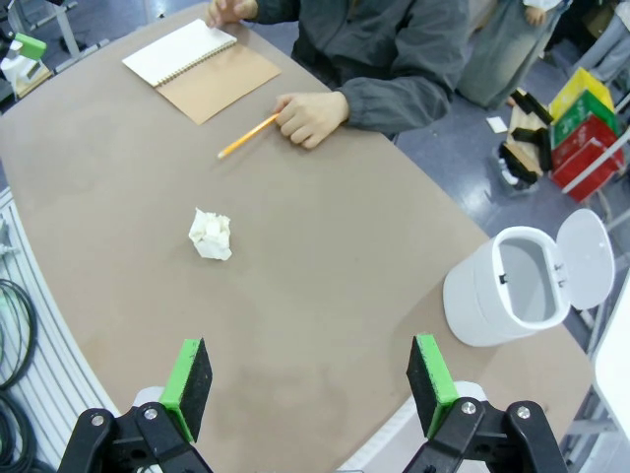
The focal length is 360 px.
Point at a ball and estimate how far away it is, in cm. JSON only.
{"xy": [212, 236], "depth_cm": 44.7}
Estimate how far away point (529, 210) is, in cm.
172.5
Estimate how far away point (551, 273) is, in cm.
40.2
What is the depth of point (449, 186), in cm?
169.4
